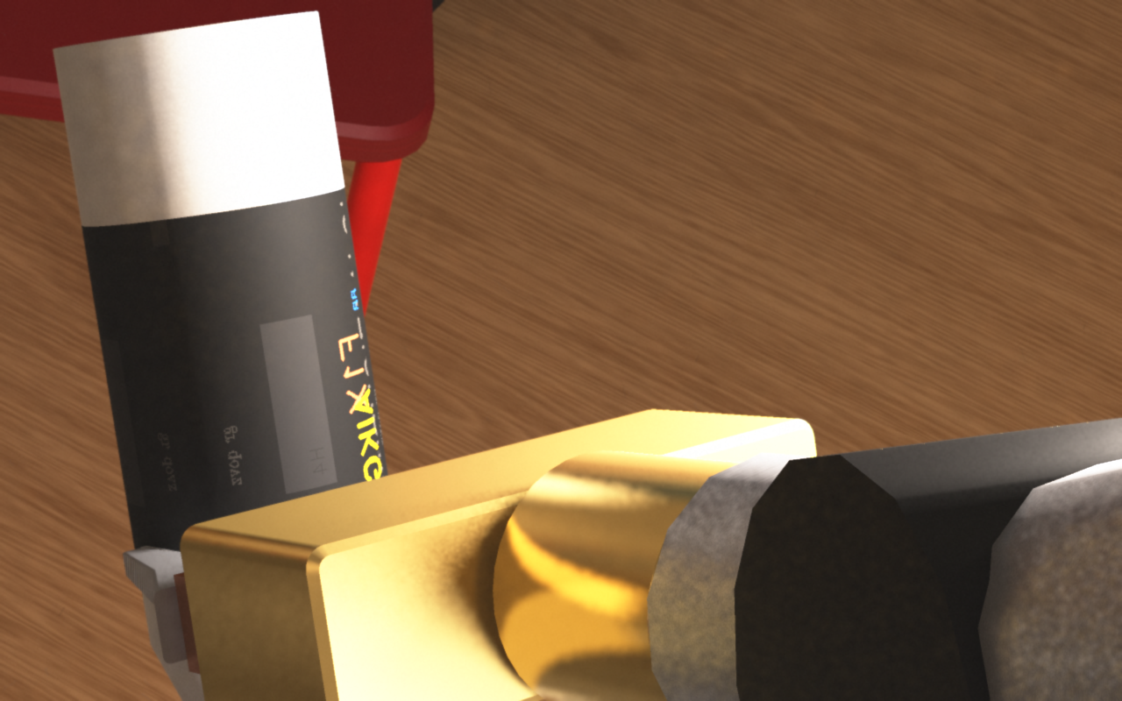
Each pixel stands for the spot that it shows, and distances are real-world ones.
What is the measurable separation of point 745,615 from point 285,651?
10.4cm

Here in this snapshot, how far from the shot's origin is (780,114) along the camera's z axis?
2.473 m

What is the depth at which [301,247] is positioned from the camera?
0.581 m

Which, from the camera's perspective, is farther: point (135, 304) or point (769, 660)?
point (135, 304)

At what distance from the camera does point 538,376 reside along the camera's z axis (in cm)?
215.8

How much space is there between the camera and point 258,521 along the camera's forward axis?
50.5cm

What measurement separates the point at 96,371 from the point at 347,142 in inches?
20.23

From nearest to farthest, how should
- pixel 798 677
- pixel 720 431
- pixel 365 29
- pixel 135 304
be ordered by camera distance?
pixel 798 677, pixel 720 431, pixel 135 304, pixel 365 29

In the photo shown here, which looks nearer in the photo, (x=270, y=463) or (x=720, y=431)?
(x=720, y=431)

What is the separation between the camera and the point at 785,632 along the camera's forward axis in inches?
15.89

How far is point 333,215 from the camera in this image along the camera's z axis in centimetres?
59.0

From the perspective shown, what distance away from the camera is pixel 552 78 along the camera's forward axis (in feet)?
7.992

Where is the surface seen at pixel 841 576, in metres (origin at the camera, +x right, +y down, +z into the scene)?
(0.041, 0.033, 0.385)

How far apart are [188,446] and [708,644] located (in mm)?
184

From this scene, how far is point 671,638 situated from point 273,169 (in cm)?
18.1

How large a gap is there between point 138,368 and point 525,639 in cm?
14.2

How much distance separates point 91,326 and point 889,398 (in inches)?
26.29

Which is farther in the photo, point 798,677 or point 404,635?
point 404,635

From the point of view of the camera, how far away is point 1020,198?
2464 millimetres

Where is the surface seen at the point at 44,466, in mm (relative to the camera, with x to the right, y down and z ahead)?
(-387, 87, 1975)

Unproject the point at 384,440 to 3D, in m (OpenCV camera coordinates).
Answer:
(-0.139, 0.070, 2.070)

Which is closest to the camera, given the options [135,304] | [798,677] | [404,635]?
[798,677]

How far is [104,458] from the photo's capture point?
199.3 cm
